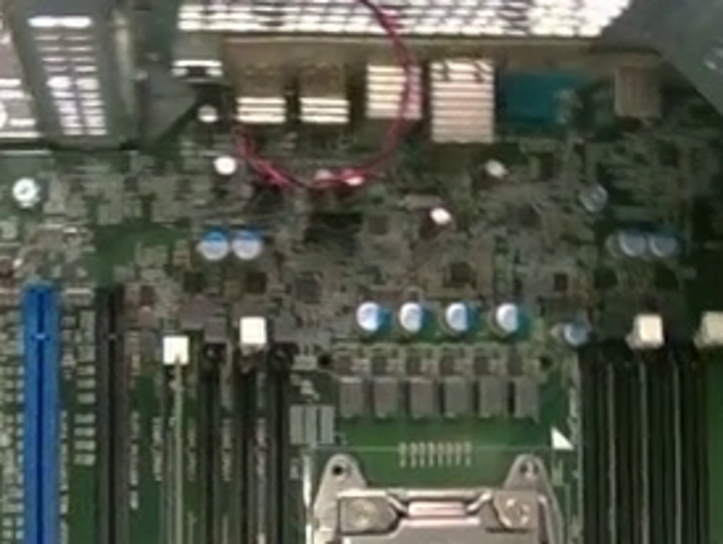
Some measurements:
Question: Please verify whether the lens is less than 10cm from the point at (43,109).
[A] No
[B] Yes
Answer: [A] No

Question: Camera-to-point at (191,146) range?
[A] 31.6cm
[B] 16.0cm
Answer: [A] 31.6cm

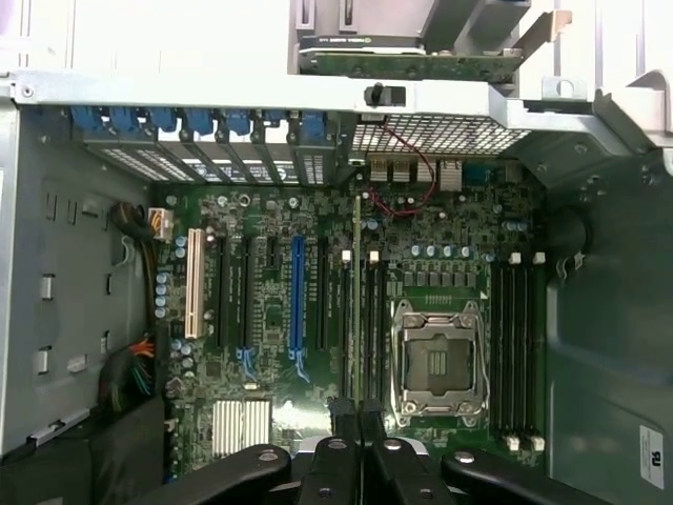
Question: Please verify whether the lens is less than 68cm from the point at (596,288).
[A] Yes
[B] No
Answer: [A] Yes

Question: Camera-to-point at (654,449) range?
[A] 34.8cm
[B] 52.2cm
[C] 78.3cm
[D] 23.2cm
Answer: [D] 23.2cm

